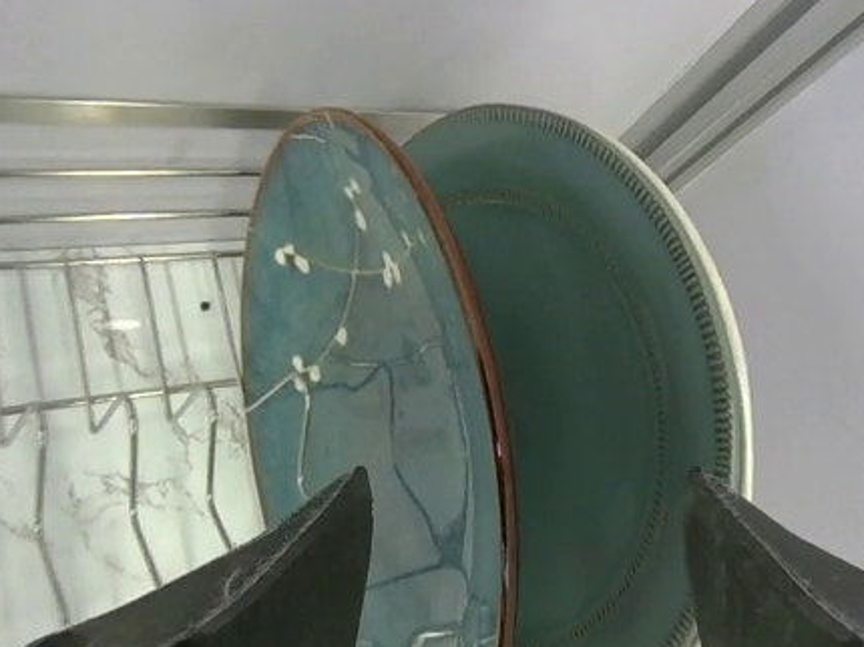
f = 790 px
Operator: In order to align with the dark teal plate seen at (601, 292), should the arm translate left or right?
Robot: right
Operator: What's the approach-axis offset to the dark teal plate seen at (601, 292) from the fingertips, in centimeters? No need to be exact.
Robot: approximately 10 centimeters
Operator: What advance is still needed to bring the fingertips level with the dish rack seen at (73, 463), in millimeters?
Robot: approximately 112 millimeters
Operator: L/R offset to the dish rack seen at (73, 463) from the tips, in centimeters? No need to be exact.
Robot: 20 centimeters left
